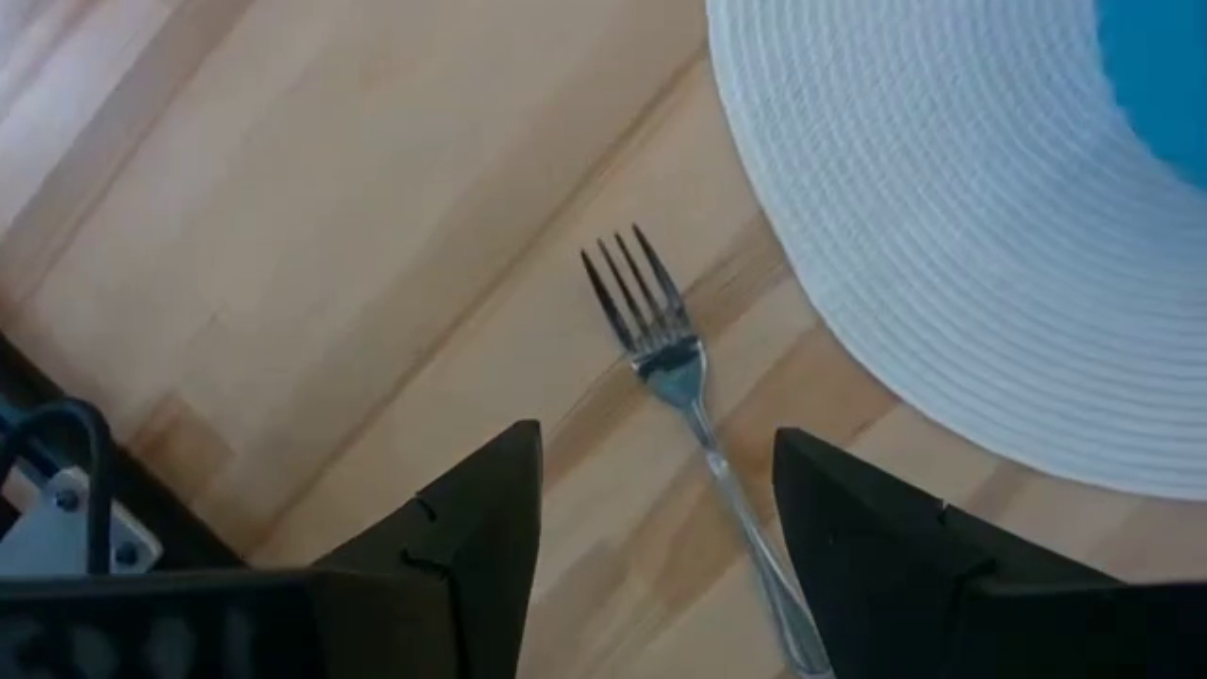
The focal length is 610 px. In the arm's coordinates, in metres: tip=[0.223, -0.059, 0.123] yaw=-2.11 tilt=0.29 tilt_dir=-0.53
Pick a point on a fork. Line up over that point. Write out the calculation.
Fork: at (664, 347)
Going straight down, the gripper lands at: (637, 380)
Error right in the image ≈ 0.011 m
Error up in the image ≈ 0.013 m
Image right, in the arm's axes = (cos(yaw), sin(yaw)) = (cos(-2.11), sin(-2.11)) = (-0.513, -0.858)
Image up, in the arm's axes = (-sin(yaw), cos(yaw)) = (0.858, -0.513)
Move = error right × image right + error up × image up = 0.011 × (-0.513, -0.858) + 0.013 × (0.858, -0.513) = (0.006, -0.016) m
New position = tip + move = (0.223, -0.059) + (0.006, -0.016) = (0.229, -0.075) m
Distance to move = √(0.006² + (-0.016)²) = 0.017 m
Lined up before the move (within 0.02 m)? 0.017 < 0.02, so yes
